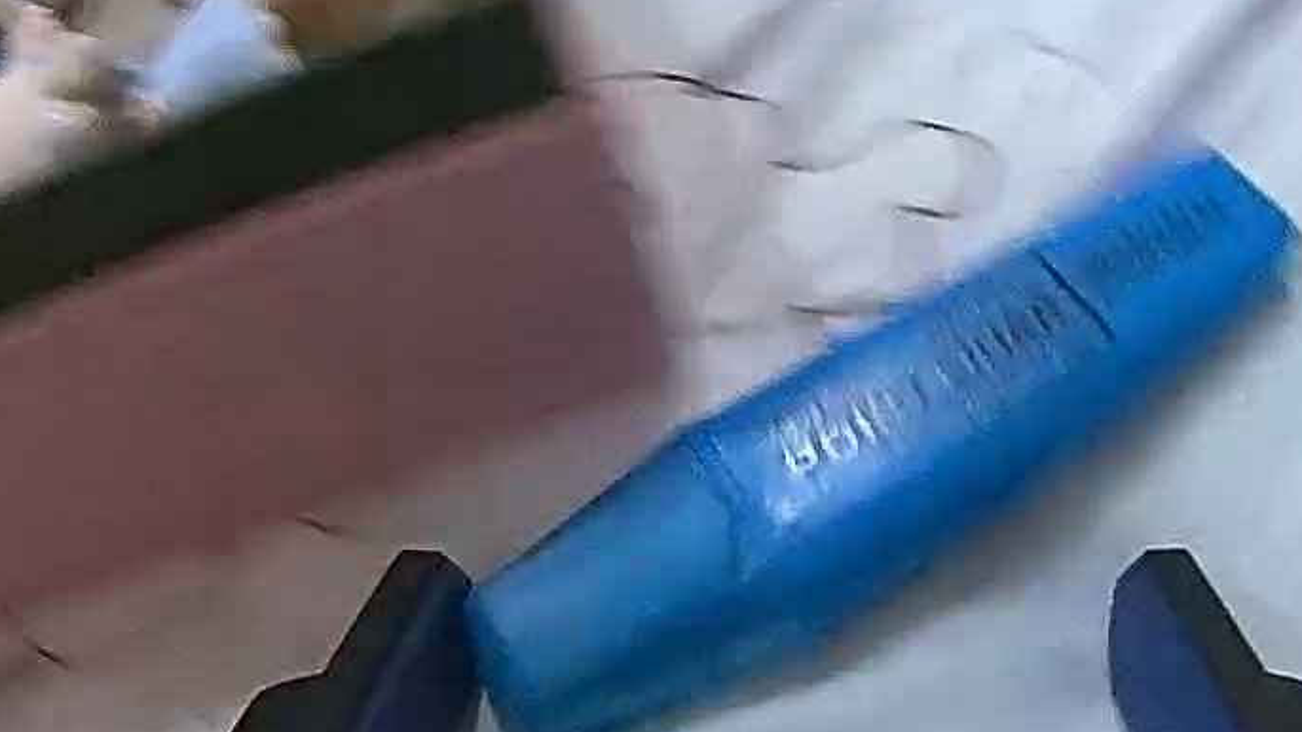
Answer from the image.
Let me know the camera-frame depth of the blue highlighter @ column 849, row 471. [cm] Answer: That's 11.4 cm.
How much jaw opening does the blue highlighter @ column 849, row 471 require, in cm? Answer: It measures about 2.4 cm.
